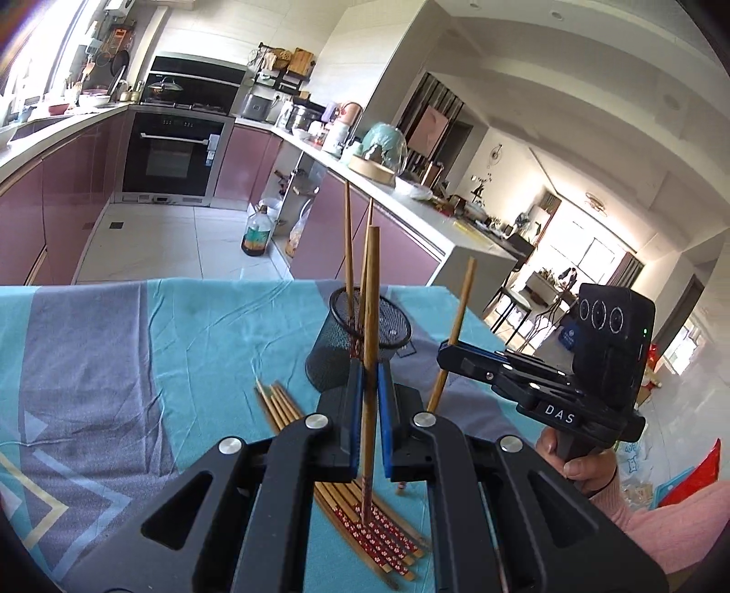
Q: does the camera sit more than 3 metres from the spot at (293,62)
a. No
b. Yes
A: a
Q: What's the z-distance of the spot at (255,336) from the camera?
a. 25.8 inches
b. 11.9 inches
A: b
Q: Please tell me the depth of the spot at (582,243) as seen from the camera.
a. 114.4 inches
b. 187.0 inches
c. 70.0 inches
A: b
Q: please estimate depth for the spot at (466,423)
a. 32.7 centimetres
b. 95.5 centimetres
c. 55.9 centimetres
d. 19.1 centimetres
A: a
